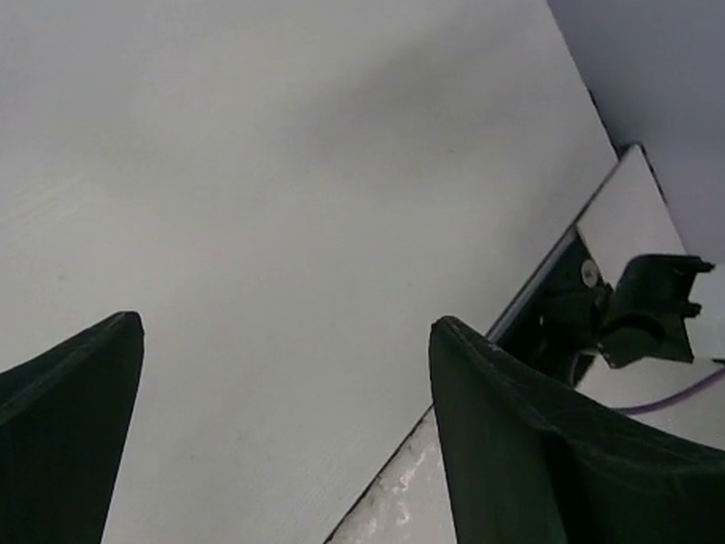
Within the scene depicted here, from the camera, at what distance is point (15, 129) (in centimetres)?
33.3

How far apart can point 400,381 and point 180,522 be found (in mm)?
204

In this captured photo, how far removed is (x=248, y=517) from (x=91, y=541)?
0.32 meters

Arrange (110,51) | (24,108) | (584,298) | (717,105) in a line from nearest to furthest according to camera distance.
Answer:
(24,108) → (110,51) → (584,298) → (717,105)

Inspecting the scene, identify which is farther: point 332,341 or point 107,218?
point 332,341

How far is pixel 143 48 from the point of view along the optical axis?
0.39m

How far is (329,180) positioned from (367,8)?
15.8 centimetres

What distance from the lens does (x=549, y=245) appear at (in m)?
0.65

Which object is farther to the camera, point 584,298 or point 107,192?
point 584,298

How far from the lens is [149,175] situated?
383mm

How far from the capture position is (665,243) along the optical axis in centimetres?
80.5

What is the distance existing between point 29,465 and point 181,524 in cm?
32.6

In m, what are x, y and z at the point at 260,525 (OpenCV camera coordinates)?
(-0.069, 0.171, 0.415)

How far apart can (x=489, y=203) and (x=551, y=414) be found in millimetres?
523

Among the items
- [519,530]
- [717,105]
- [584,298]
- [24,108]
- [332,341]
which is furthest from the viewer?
[717,105]

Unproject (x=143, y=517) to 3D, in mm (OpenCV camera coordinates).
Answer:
(-132, 148, 364)

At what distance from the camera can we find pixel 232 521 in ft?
1.32

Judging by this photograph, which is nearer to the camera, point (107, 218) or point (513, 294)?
point (107, 218)

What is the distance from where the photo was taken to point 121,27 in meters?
0.38

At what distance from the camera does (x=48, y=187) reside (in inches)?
13.47

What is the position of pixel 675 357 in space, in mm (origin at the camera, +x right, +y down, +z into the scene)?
(253, 69, 529)

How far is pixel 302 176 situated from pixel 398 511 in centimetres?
27.1

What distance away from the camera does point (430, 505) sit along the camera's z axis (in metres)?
0.52
